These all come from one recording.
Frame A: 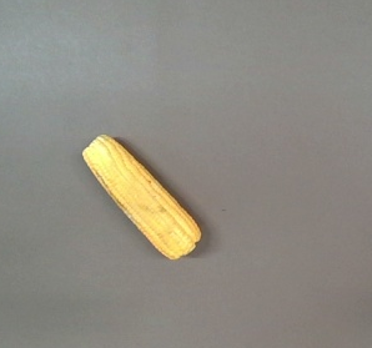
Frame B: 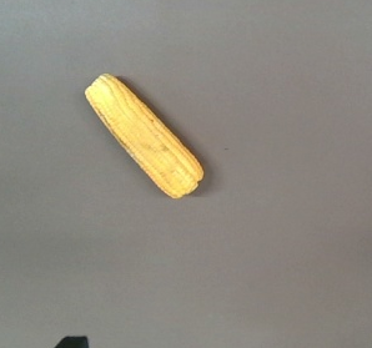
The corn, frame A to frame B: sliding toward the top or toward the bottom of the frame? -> toward the top
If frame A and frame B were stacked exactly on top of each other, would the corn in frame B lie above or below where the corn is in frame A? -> above
